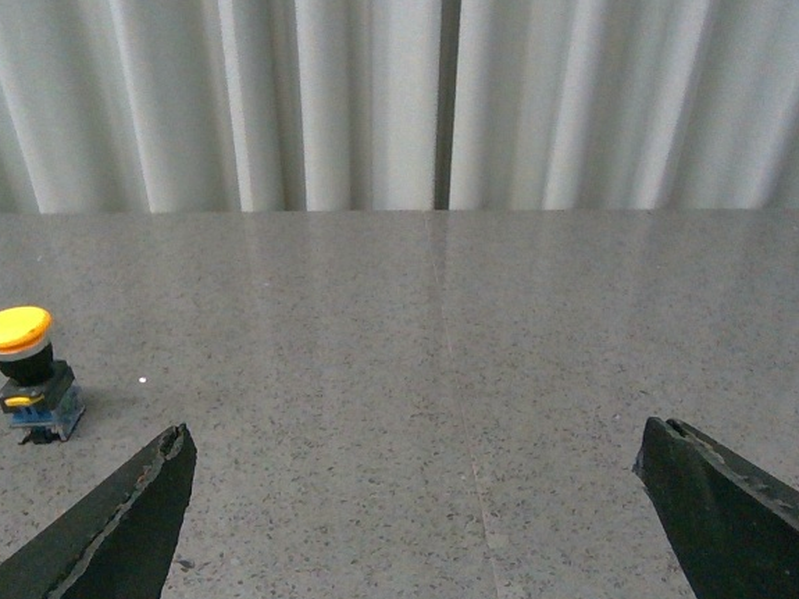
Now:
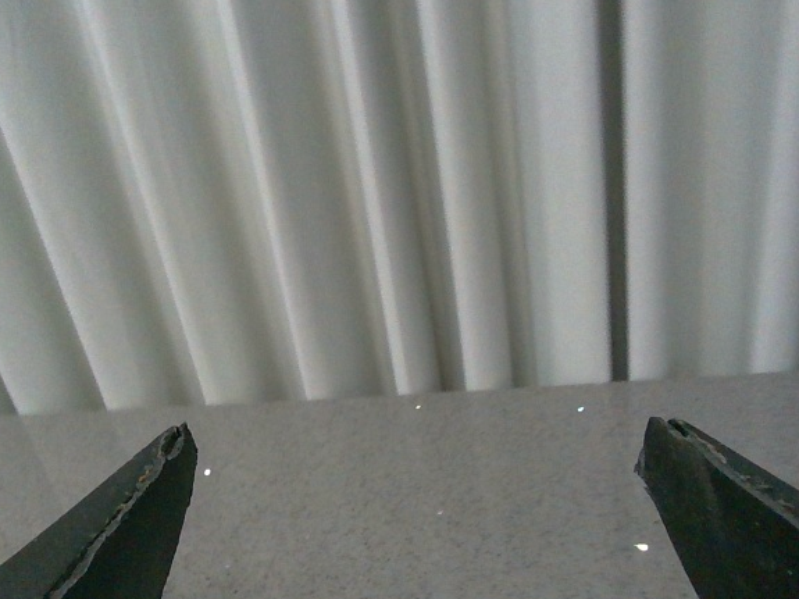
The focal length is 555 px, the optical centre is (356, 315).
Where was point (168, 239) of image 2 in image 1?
out of view
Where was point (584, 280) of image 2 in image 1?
[419, 111]
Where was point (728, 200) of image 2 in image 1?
[543, 51]
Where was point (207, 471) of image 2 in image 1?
[40, 258]
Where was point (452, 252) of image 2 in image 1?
[302, 70]
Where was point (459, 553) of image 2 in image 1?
[282, 307]
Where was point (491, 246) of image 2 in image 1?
[339, 69]
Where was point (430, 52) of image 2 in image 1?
out of view
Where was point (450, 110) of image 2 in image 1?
out of view
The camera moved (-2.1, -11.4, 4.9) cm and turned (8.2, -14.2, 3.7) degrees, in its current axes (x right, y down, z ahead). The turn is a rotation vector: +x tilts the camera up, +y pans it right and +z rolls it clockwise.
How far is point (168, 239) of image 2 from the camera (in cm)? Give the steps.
In image 1: out of view, so can't triangulate
Depth by eye ~ 62.8 cm
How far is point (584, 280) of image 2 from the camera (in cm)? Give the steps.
In image 1: (419, 111)
Lens distortion: small
Without the rotation = (419, 111) rotated by (-8.2, 14.2, -3.7) degrees = (548, 181)
Parallax in y = 181 - 280 = -99 px
Pixels from centre = 181 - 315 = -134 px
Depth = (focal length * move down - pixels from centre * move ahead) / parallax = (555 * (-11.4) - (-134) * 4.9) / (-99) = (-6327 - (-656.6)) / (-99) = -5670.4 / (-99) = 57.3 cm
